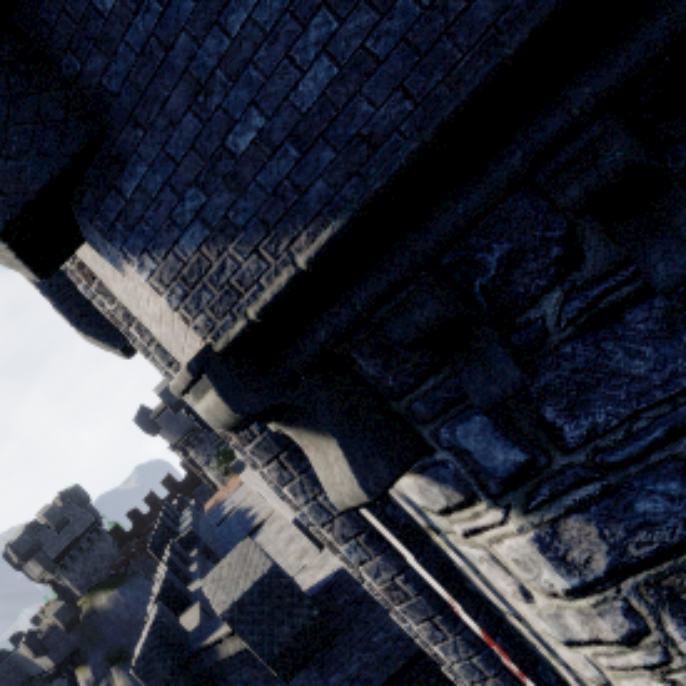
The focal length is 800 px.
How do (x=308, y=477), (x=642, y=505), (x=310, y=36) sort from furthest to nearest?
(x=308, y=477), (x=642, y=505), (x=310, y=36)

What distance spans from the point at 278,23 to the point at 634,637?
13.3 ft

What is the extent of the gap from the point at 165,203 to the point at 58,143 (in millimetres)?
658

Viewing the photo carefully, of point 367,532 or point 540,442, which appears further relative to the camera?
point 367,532

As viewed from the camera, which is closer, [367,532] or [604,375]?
[604,375]

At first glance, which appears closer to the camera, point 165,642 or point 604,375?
point 604,375

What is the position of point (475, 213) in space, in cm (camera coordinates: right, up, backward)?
(57, 57, -402)

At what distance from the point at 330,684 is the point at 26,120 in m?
12.5

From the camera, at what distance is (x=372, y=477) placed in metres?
4.90

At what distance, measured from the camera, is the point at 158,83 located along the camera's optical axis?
13.8ft

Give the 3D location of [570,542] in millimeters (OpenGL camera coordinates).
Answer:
(1326, -1230, -4996)

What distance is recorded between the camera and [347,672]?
14.3 meters

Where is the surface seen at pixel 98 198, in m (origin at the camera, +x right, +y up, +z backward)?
(-1.43, 0.82, -4.63)

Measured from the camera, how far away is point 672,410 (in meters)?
4.47

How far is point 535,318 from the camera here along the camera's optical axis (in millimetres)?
4527

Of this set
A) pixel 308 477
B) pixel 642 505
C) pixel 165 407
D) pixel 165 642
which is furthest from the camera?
pixel 165 407

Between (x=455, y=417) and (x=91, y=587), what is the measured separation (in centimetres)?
5742

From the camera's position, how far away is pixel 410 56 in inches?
147

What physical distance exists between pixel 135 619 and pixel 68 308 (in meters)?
48.3

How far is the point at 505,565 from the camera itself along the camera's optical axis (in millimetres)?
5411

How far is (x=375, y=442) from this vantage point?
16.3 feet

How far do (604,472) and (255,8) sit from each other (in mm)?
3030

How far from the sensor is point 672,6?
3.47m
